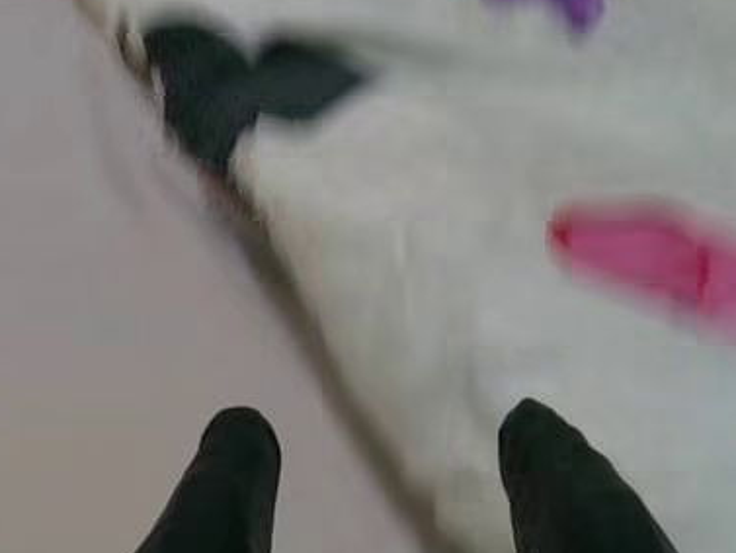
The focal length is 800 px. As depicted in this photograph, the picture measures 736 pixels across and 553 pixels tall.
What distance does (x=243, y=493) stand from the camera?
80mm

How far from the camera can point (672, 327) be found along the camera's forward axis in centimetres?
23.5

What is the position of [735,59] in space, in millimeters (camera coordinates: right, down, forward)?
(190, -112, 426)

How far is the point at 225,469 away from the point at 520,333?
6.10 inches

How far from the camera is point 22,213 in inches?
12.74

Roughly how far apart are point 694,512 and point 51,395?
0.190m

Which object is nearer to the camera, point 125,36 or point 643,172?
point 643,172

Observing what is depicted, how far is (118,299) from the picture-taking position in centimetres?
28.8

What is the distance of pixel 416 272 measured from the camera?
246 millimetres

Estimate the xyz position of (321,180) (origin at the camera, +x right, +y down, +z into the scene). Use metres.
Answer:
(-0.017, -0.034, 0.285)

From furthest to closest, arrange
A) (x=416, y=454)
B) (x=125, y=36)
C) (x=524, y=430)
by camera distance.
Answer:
(x=125, y=36) > (x=416, y=454) > (x=524, y=430)

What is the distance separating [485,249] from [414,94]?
10.3 cm

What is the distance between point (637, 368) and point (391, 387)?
6.8 cm

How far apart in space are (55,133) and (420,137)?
18.3 centimetres

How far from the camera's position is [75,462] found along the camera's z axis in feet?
0.764

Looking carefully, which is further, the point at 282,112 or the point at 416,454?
the point at 282,112

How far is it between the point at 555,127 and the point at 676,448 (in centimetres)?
16.9

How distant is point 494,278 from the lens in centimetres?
24.3

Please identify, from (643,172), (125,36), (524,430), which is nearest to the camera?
(524,430)

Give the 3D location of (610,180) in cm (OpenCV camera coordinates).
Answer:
(9.0, -3.5, 30.4)

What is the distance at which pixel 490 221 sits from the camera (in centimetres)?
26.2

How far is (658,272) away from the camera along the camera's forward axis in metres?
0.254

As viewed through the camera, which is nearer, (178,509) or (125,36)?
(178,509)
